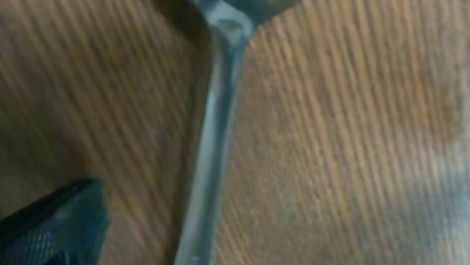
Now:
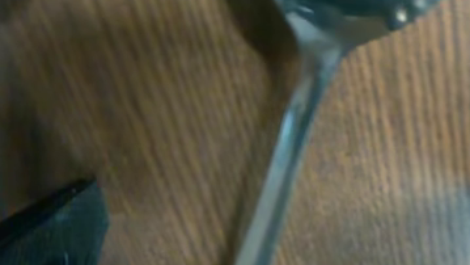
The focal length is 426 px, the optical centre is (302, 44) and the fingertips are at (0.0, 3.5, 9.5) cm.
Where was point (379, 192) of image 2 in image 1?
[314, 165]
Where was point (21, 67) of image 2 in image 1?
out of view
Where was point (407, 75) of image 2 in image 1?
[327, 51]
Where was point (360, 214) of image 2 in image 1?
[298, 187]
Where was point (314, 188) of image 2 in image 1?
[252, 165]
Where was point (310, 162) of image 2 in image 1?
[244, 140]
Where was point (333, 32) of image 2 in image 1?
[242, 13]
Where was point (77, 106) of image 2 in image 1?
[16, 102]
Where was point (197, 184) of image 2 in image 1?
[139, 169]
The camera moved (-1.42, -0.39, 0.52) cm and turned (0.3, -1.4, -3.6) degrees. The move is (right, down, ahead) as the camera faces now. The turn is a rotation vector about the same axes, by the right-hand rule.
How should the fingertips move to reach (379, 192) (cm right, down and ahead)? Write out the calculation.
In image 1: (314, 165)
Lens distortion: small
Without the rotation = (314, 165) rotated by (-0.3, 1.4, 3.6) degrees = (317, 168)
Parallax in x = 317 - 379 = -62 px
Pixels from centre = 317 - 302 = 15 px
Depth = (focal length * move right - pixels from centre * move ahead) / parallax = (426 * (-1.42) - 15 * 0.52) / (-62) = (-604.92 - 7.8) / (-62) = -612.72 / (-62) = 9.9 cm
Right of the camera = (x - centre x) * depth / focal length = (379 - 302) * 9.9 / 426 = 1.8 cm
Down from the camera = (y - centre y) * depth / focal length = (192 - 44) * 9.9 / 426 = 3.4 cm
From the fingertips = (right, down, depth) - fingertips = (1.8, 3.4, 9.9) - (0.0, 3.5, 9.5) = (1.8, -0.1, 0.4) cm
Is that point where the fingertips would close? yes
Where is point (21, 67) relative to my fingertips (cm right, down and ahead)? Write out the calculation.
In image 1: out of view, so can't triangulate
Depth ~ 8.5 cm
Right of the camera = (x - centre x) * depth / focal length = (21 - 302) * 8.5 / 426 = -5.6 cm
Down from the camera = (y - centre y) * depth / focal length = (67 - 44) * 8.5 / 426 = 0.5 cm
From the fingertips = (right, down, depth) - fingertips = (-5.6, 0.5, 8.5) - (0.0, 3.5, 9.5) = (-5.6, -3.0, -1.0) cm
Is that point where the fingertips would close? no
